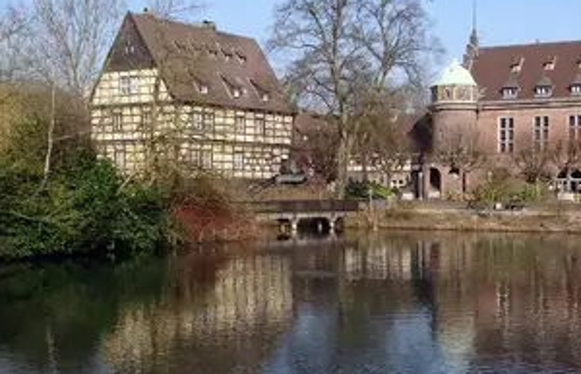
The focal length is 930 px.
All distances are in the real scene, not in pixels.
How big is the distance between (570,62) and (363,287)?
1646 inches

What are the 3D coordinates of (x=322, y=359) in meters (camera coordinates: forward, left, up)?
(15.96, -0.55, -2.93)

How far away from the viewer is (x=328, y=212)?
147ft

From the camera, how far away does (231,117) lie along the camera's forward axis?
54216 millimetres

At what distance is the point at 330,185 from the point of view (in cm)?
5493

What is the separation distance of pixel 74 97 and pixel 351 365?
2026 cm

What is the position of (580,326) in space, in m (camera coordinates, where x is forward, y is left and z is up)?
(18.81, -5.94, -2.87)

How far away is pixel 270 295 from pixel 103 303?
160 inches

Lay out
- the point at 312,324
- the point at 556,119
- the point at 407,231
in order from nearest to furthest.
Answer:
the point at 312,324 < the point at 407,231 < the point at 556,119

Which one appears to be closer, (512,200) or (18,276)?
(18,276)

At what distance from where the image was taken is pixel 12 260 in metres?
30.3

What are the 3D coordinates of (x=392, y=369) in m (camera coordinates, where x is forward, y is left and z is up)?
(15.15, -1.66, -2.96)

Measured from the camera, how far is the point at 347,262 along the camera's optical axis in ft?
104

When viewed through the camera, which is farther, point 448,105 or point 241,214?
point 448,105

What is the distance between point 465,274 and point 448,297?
5.08 metres

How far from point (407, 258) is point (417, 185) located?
30264 mm

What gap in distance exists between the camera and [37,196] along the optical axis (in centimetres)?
3003

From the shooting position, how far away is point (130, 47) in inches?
2014

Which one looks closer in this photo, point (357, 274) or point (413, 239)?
point (357, 274)

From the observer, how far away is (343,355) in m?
16.2

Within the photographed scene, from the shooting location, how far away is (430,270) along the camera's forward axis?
2929 centimetres

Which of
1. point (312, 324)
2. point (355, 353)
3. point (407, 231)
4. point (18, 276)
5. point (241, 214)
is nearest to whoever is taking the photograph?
point (355, 353)

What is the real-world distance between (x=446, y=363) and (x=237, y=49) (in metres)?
45.3
